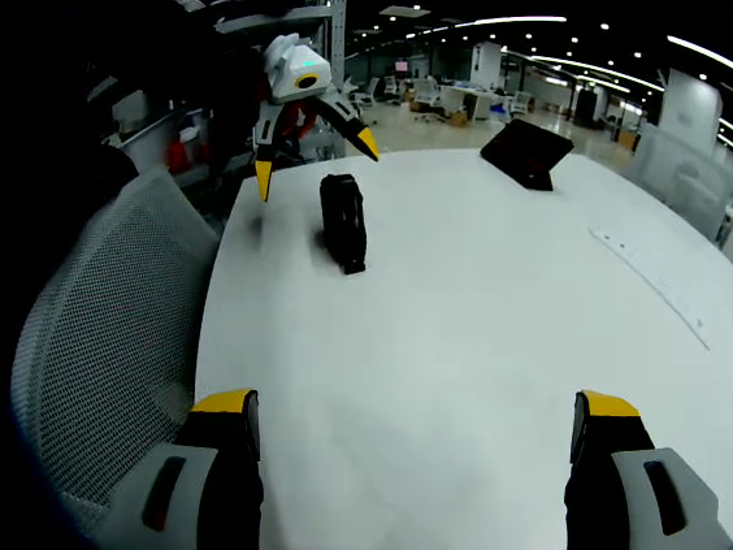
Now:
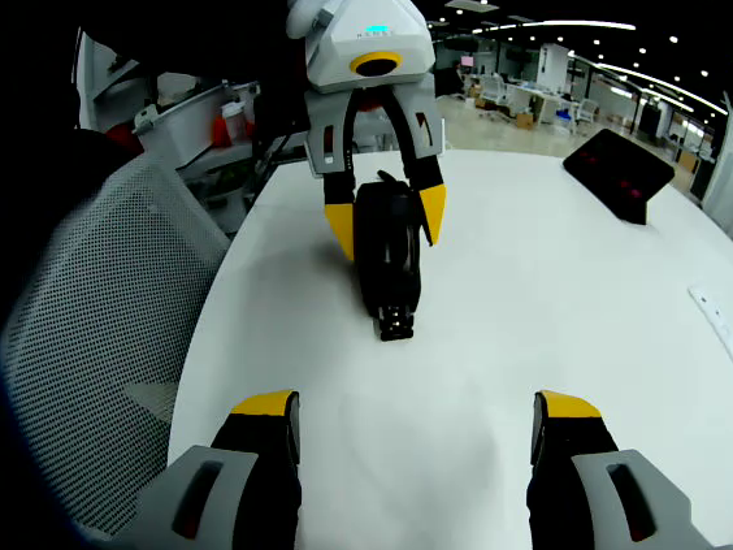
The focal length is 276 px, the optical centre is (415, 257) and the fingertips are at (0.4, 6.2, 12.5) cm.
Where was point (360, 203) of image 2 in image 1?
[325, 189]
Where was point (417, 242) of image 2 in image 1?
[361, 208]
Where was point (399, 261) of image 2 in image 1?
[351, 219]
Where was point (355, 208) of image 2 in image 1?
[321, 192]
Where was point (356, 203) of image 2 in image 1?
[321, 188]
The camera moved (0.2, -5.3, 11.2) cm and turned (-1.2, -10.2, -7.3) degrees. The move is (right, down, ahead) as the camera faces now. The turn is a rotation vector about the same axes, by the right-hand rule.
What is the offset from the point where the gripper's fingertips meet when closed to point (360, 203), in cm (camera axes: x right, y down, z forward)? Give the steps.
Match in image 1: (325, 189)
Lens distortion: too large to triangulate
Depth by eye ≈ 19.4 cm
Right of the camera ≈ -4.0 cm
Down from the camera ≈ -3.9 cm
Offset = (right, down, depth) − fingertips = (-4.0, -3.9, 19.4) − (0.4, 6.2, 12.5) = (-4.4, -10.1, 6.9) cm
Would the fingertips close on that exact spot? no
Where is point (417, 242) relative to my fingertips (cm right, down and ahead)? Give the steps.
Match in image 1: (361, 208)
Lens distortion: small
With the camera's turn undone = (361, 208) rotated by (1.2, 10.2, 7.3) degrees = (417, 200)
Shift in y = 200 − 242 = -42 px
Pixels from centre = 200 − 257 = -57 px
Depth = (focal length × move down − pixels from centre × move ahead) ÷ shift = (276 × (-5.3) − (-57) × 11.2) ÷ (-42) = (-1462.8 − (-638.4)) ÷ (-42) = -824.4 ÷ (-42) = 19.6 cm
Right of the camera = (x − centre x) × depth ÷ focal length = (417 − 415) × 19.6 ÷ 276 = 0.1 cm
Down from the camera = (y − centre y) × depth ÷ focal length = (242 − 257) × 19.6 ÷ 276 = -1.1 cm
Offset = (right, down, depth) − fingertips = (0.1, -1.1, 19.6) − (0.4, 6.2, 12.5) = (-0.3, -7.3, 7.1) cm
Would the fingertips close on that exact spot? no
